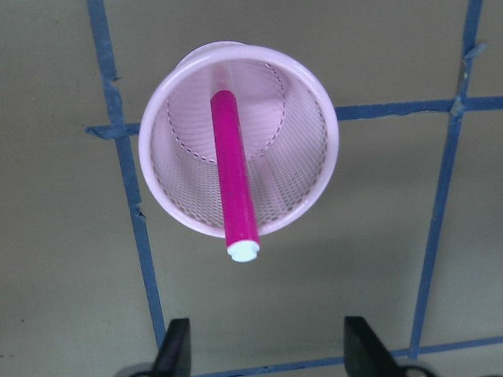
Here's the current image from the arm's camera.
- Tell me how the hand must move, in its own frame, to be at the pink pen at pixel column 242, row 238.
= Left by 0.010 m, then up by 0.037 m, then forward by 0.020 m.
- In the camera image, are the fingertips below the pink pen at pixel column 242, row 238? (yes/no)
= Yes.
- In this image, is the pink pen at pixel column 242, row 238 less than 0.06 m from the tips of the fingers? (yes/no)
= Yes.
